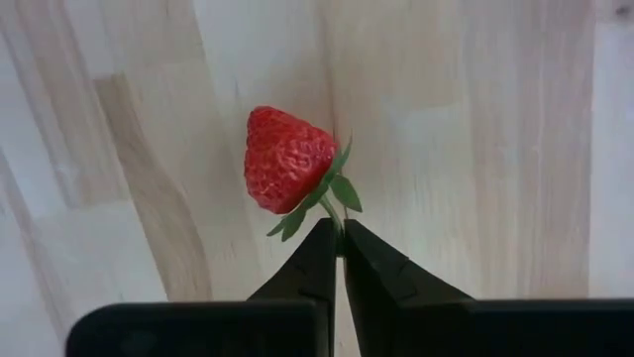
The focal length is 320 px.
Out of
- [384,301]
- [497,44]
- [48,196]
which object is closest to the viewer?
[384,301]

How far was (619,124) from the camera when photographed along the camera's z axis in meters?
0.120

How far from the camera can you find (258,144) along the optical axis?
0.114m

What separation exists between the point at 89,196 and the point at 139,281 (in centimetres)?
4.3

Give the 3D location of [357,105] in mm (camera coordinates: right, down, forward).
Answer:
(16, -27, 121)

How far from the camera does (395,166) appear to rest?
12.8 cm

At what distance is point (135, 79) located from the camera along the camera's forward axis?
0.122 metres

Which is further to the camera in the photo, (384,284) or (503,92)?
(503,92)

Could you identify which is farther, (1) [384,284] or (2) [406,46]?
(2) [406,46]

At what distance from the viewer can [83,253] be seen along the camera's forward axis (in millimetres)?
142

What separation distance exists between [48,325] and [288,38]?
0.172 m

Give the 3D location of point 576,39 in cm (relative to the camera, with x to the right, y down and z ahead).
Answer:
(9.2, -4.9, 11.3)

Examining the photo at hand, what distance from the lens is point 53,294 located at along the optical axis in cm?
14.8

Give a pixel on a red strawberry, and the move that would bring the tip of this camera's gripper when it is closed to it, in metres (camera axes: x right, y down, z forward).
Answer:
(287, 158), offset (-0.020, -0.025, -0.001)

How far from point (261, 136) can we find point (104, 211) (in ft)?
0.261

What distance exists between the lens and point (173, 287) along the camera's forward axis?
144mm

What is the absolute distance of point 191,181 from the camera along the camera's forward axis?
131 millimetres

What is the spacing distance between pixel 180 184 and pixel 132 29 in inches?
2.38
